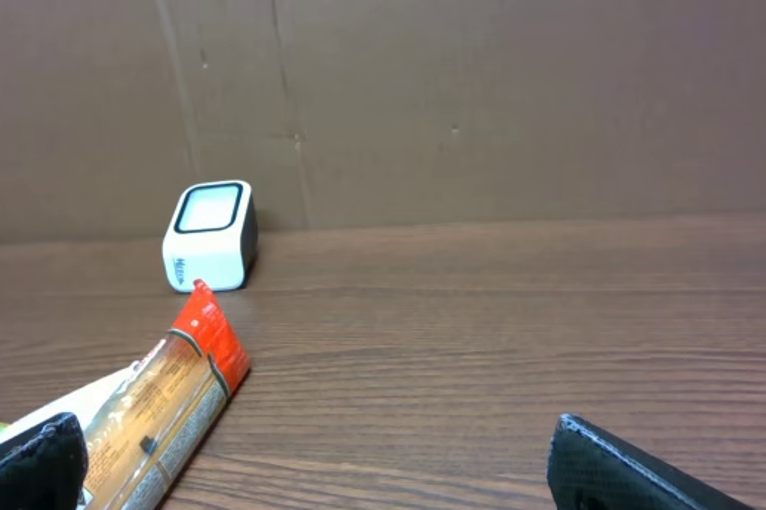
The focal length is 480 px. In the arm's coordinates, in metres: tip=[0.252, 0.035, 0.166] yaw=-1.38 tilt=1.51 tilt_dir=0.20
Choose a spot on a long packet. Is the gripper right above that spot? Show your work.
Long packet: pixel (156, 417)
Where the gripper would land: below the image
Error right in the image ~ -0.121 m
Error up in the image ~ 0.155 m
Image right, in the arm's axes = (cos(yaw), sin(yaw)) = (cos(-1.38), sin(-1.38)) = (0.190, -0.982)
Image up, in the arm's axes = (-sin(yaw), cos(yaw)) = (0.982, 0.190)
Move = error right * image right + error up * image up = -0.121 * (0.190, -0.982) + 0.155 * (0.982, 0.190) = (0.129, 0.148) m
Goal = tip + move = (0.252, 0.035) + (0.129, 0.148) = (0.381, 0.183) m
Distance to move = sqrt(0.129**2 + 0.148**2) = 0.196 m
Lined up (within 0.02 m)? 0.196 >= 0.02, so no
